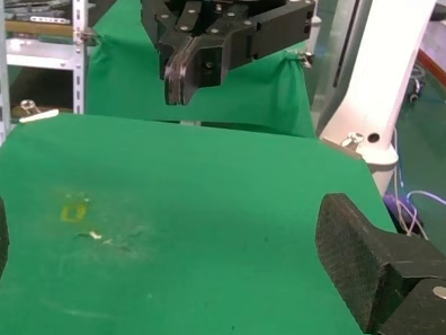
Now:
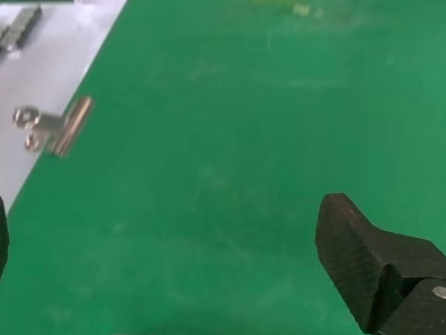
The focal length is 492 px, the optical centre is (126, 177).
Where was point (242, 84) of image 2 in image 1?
[28, 308]
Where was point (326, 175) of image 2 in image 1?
out of view
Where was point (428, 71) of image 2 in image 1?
[174, 310]
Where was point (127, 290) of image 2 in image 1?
out of view
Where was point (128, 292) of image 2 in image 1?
out of view
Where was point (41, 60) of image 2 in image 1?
out of view
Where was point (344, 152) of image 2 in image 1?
out of view
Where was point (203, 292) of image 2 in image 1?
out of view
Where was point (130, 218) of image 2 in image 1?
out of view
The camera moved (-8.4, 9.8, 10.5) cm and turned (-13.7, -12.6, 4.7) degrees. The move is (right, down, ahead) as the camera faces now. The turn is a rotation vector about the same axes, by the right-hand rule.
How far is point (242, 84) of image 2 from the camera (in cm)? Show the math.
In image 1: (28, 308)
Lens distortion: small
With the camera's turn undone = (28, 308) rotated by (13.7, 12.6, -4.7) degrees = (145, 189)
Disparity in y = 189 − 84 = 105 px
Pixels from centre = 189 − 177 = 12 px
Depth = (focal length × move down − pixels from centre × move ahead) / disparity = (492 × 9.8 − 12 × 10.5) / 105 = (4821.6 − 126) / 105 = 4695.6 / 105 = 44.7 cm
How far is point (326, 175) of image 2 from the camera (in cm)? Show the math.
In image 1: out of view, so can't triangulate
Estimated depth ≈ 35.6 cm
